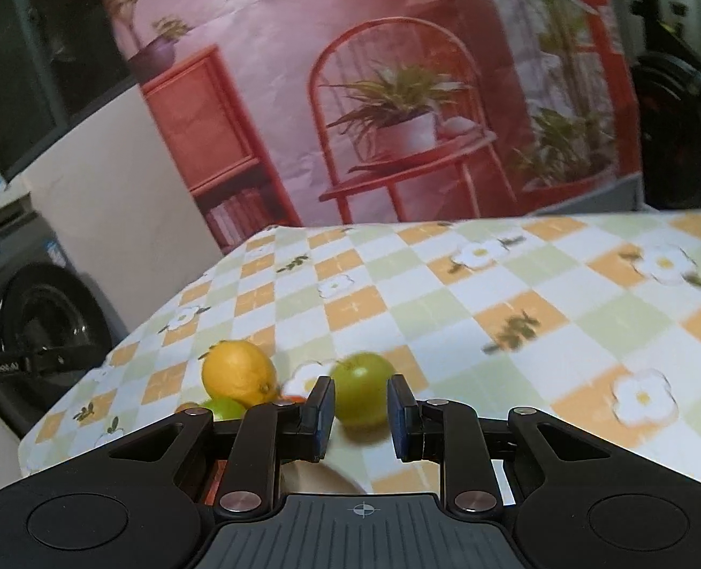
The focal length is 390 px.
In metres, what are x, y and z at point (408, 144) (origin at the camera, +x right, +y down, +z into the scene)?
(0.137, -0.333, 0.905)

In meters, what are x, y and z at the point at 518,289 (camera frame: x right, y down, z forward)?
(0.139, 0.003, 0.310)

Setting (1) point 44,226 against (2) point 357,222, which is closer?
(2) point 357,222

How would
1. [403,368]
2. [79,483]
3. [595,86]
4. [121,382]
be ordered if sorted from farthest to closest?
[595,86] > [121,382] > [403,368] > [79,483]

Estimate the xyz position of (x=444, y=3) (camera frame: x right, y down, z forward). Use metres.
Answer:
(0.217, -0.664, 0.752)

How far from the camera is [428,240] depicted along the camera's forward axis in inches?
17.71

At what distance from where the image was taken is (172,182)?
1165mm

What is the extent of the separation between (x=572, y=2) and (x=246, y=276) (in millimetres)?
1071

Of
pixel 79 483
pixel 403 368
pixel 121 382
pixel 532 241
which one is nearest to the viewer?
pixel 79 483

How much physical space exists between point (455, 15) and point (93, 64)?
1.244 m

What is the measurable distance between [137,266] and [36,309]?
1.354 feet

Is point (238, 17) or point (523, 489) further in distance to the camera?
point (238, 17)

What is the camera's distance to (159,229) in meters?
1.219

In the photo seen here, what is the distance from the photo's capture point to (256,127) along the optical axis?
0.844 metres

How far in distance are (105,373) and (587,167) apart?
121.9 centimetres

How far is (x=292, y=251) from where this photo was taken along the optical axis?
58.6 cm

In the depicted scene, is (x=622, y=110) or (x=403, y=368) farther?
(x=622, y=110)

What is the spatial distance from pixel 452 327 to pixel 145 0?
96.3 cm

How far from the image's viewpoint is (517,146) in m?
0.930

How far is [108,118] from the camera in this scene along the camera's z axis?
1040 mm

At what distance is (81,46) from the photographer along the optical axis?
103.7 cm

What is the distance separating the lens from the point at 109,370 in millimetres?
478

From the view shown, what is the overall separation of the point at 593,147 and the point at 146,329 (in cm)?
116.4
